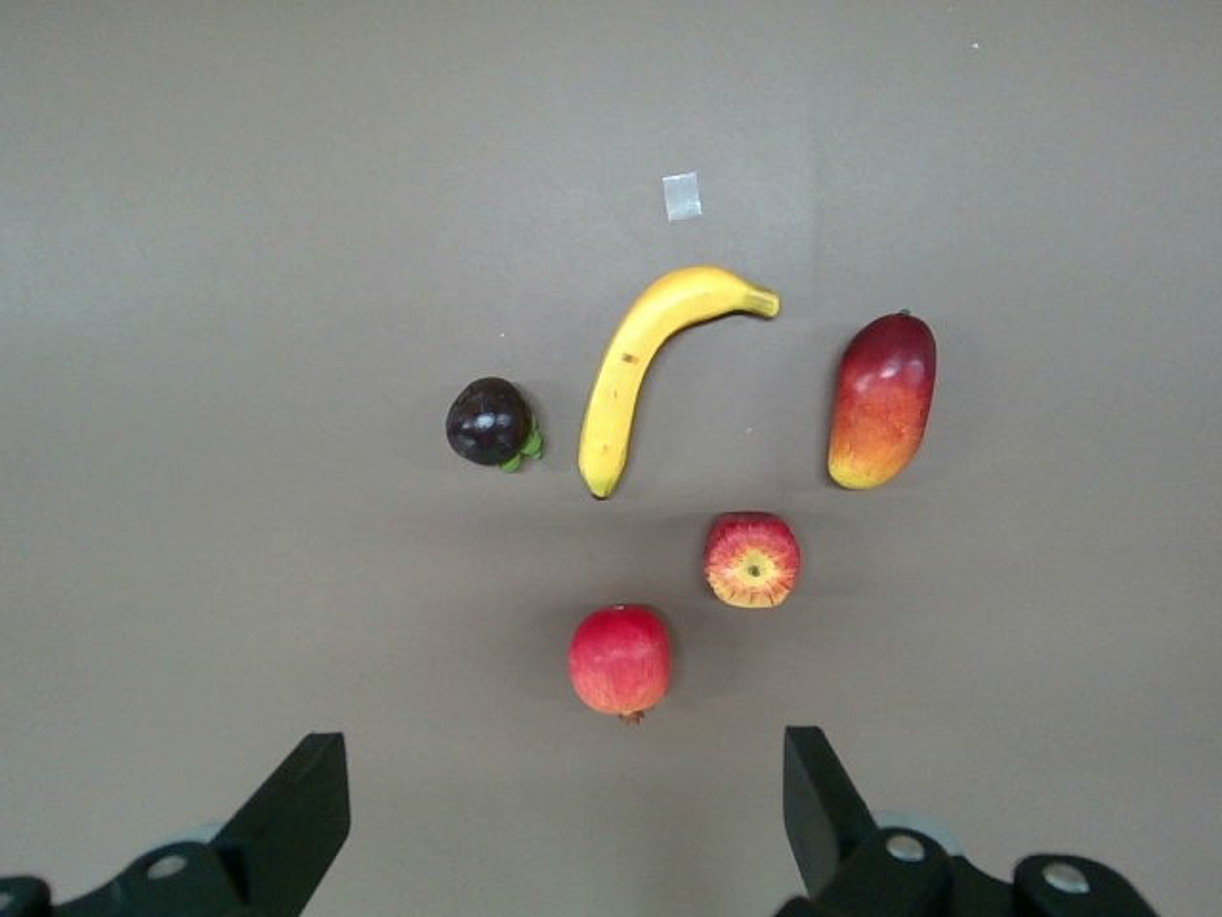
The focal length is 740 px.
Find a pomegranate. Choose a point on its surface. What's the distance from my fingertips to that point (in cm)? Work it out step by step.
Where the fingertips would meet: at (570, 746), depth ≈ 16.4 cm
Pomegranate: at (621, 660), depth ≈ 51.6 cm
Ahead = object depth − fingertip depth = 51.6 − 16.4 = 35.2 cm
Right of the fingertips ≈ 1.3 cm
Down from the fingertips ≈ 7.2 cm
Distance = √(ahead² + right² + down²) = √(35.2² + 1.3² + 7.2²) = 36.0 cm
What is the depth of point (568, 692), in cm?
59.4
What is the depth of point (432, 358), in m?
0.555
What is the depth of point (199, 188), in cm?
54.6
